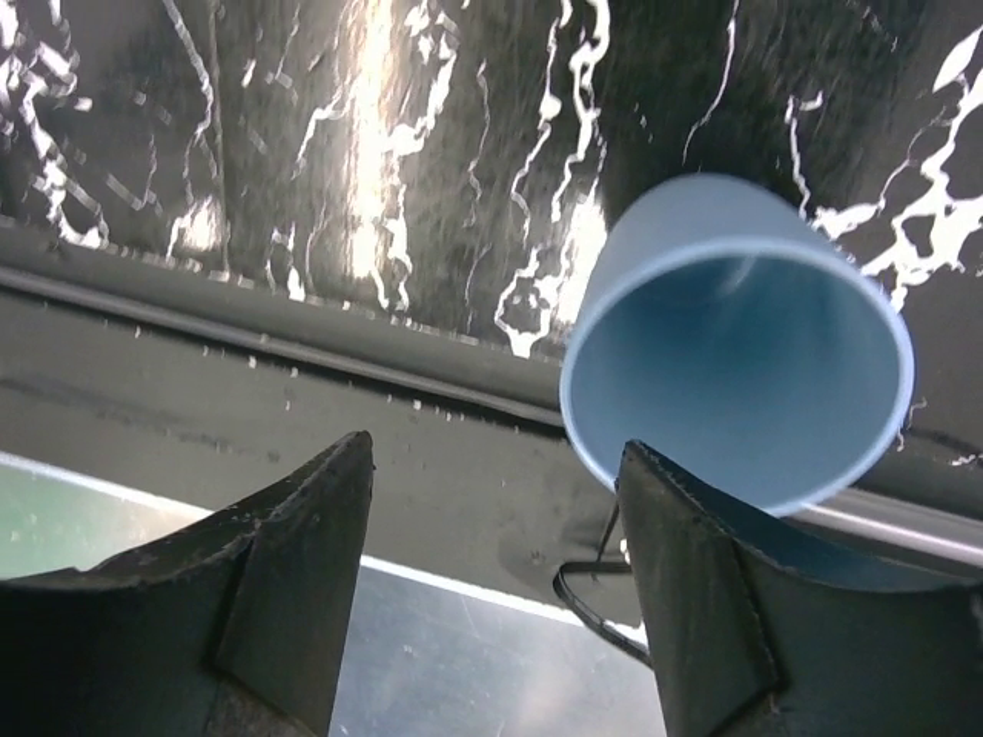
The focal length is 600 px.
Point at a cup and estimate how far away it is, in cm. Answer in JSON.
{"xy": [738, 340], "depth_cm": 20.5}
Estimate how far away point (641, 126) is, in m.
0.209
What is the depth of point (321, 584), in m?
0.109
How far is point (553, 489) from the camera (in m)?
0.302
